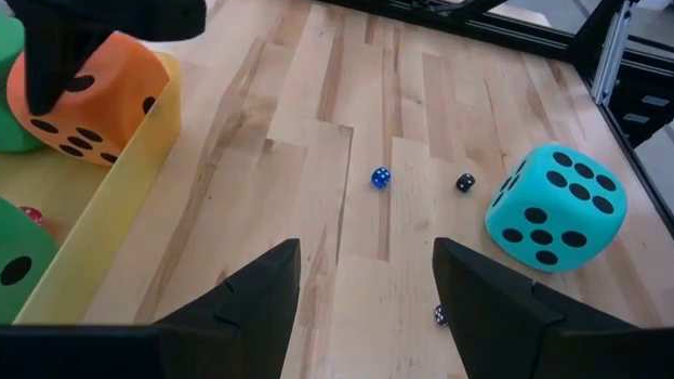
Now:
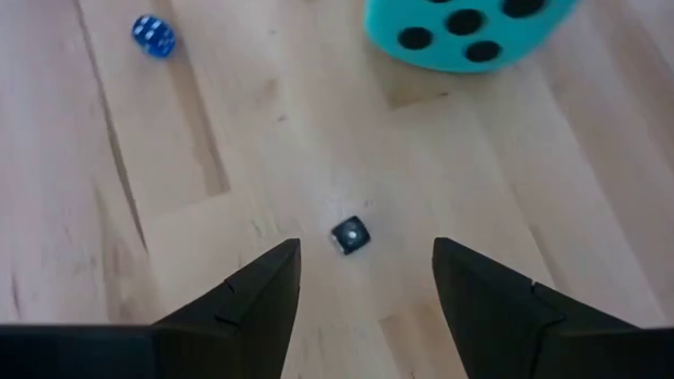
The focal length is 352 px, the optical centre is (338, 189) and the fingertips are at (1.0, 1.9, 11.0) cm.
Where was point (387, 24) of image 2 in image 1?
[499, 222]
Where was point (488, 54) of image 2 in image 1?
[549, 261]
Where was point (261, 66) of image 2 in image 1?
[424, 214]
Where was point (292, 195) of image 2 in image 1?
[419, 280]
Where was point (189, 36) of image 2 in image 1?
[394, 185]
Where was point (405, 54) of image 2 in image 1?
[502, 242]
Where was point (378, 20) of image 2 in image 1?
[494, 219]
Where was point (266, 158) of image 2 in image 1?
[412, 256]
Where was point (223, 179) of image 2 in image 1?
[387, 255]
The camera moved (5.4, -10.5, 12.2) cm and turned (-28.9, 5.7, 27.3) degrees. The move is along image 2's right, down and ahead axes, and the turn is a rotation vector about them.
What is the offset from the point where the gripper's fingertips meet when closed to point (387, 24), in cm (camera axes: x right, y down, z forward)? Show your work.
Same point in image 1: (499, 222)
Lens distortion: small
Corrected for the turn = (499, 222) rotated by (28.9, -5.7, -27.3) degrees = (430, -36)
Shift in y = -36 - 24 = -60 px
Pixels from centre = -36 - 189 = -225 px
Depth = (focal length * move down - pixels from centre * move ahead) / shift = (352 * (-10.5) - (-225) * 12.2) / (-60) = (-3696 - (-2745)) / (-60) = -951 / (-60) = 15.8 cm
Right of the camera = (x - centre x) * depth / focal length = (387 - 338) * 15.8 / 352 = 2.2 cm
Down from the camera = (y - centre y) * depth / focal length = (24 - 189) * 15.8 / 352 = -7.4 cm
Offset = (right, down, depth) - fingertips = (2.2, -7.4, 15.8) - (1.0, 1.9, 11.0) = (1.2, -9.3, 4.8) cm
Between the fingers? no
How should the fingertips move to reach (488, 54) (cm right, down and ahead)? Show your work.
Same point in image 1: (549, 261)
Lens distortion: small
Corrected for the turn = (549, 261) rotated by (28.9, -5.7, -27.3) degrees = (488, -17)
Shift in y = -17 - 54 = -71 px
Pixels from centre = -17 - 189 = -206 px
Depth = (focal length * move down - pixels from centre * move ahead) / shift = (352 * (-10.5) - (-206) * 12.2) / (-71) = (-3696 - (-2513.2)) / (-71) = -1182.8 / (-71) = 16.7 cm
Right of the camera = (x - centre x) * depth / focal length = (488 - 338) * 16.7 / 352 = 7.1 cm
Down from the camera = (y - centre y) * depth / focal length = (54 - 189) * 16.7 / 352 = -6.4 cm
Offset = (right, down, depth) - fingertips = (7.1, -6.4, 16.7) - (1.0, 1.9, 11.0) = (6.1, -8.3, 5.7) cm
Between the fingers? no
